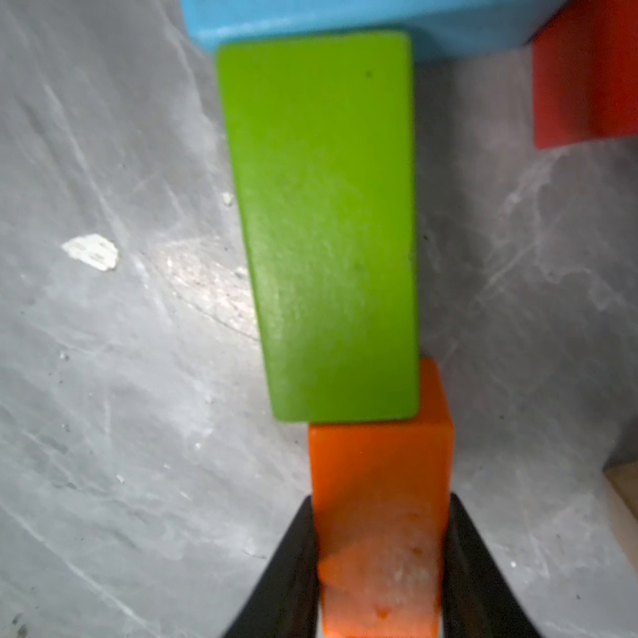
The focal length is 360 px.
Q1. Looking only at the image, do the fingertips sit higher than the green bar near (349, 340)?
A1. No.

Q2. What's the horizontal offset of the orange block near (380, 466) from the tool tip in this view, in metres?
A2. The horizontal offset in the image from the tool tip to the orange block near (380, 466) is 0.003 m to the right.

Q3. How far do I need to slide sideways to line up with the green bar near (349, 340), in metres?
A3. The off-center distance of the green bar near (349, 340) from the gripper centerline is 0.003 m to the left.

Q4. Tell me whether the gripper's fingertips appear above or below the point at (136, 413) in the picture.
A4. In the picture, the gripper's fingertips are below the point at (136, 413).

